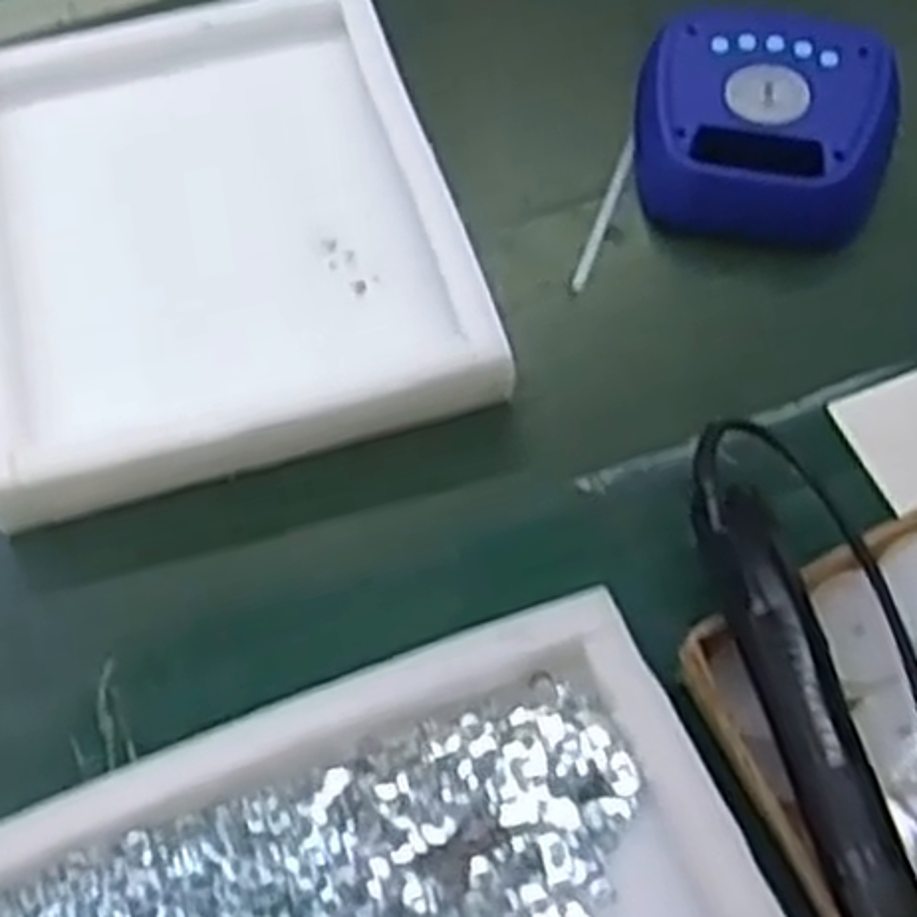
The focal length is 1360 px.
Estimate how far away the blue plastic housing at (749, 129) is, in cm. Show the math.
Opposite edges: (633, 129), (898, 129)
Actual size ~ 16.0 cm
Size in the image = 898 - 633 = 265 px
Distance = focal length * actual size / size in the image = 1360 * 16.0 / 265 = 82.1 cm
